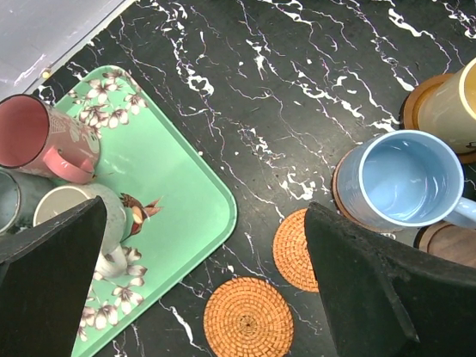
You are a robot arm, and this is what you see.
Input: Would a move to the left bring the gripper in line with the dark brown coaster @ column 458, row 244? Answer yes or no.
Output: no
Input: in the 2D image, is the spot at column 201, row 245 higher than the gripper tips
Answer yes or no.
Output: no
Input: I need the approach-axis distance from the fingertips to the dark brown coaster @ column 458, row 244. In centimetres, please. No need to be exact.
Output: 9 centimetres
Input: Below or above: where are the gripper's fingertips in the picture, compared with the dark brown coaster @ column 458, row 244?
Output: above
